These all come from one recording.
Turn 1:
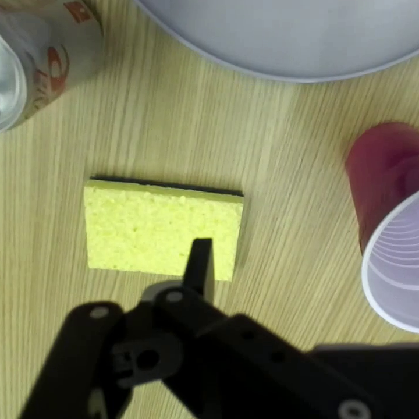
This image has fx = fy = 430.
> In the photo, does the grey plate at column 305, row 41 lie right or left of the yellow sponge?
right
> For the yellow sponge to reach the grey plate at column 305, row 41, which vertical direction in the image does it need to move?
up
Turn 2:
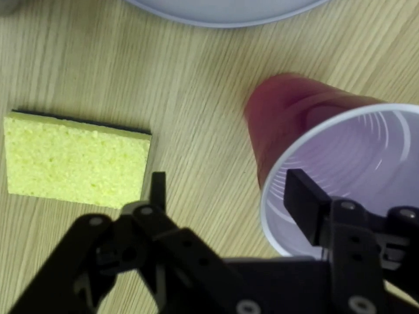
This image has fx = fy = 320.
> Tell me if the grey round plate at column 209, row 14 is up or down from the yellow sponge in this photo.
up
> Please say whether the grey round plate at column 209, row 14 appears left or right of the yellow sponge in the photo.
right
